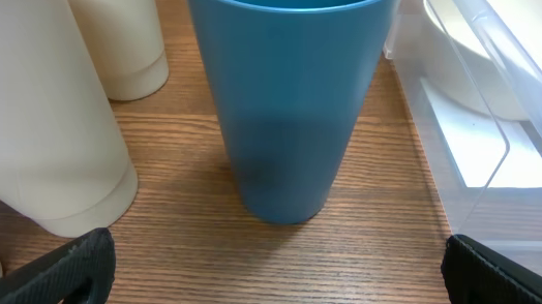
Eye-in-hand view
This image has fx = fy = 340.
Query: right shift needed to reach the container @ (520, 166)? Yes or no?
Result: Yes
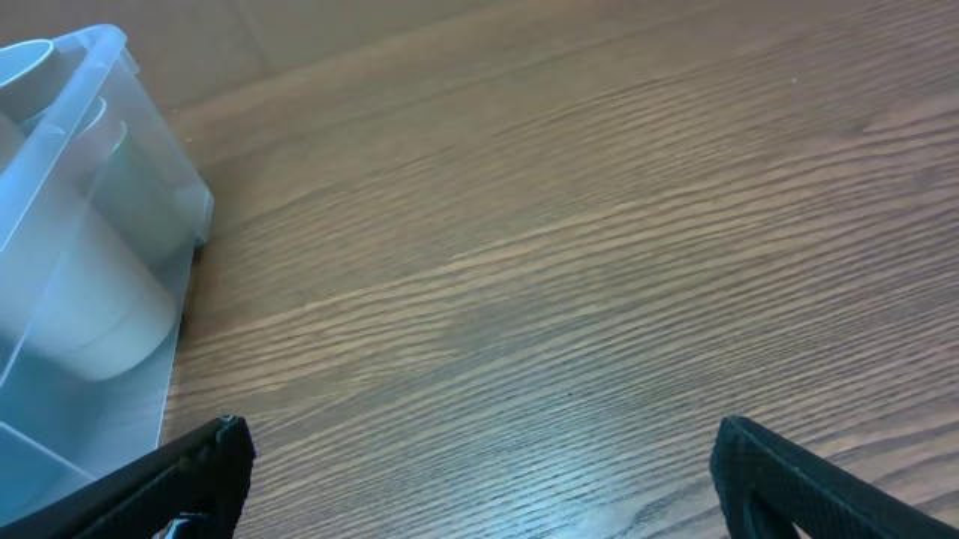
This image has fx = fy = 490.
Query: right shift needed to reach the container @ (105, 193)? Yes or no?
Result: No
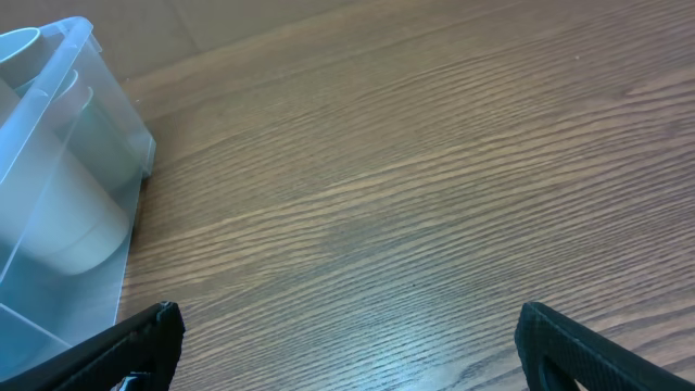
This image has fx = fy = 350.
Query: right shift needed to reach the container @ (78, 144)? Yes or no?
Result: No
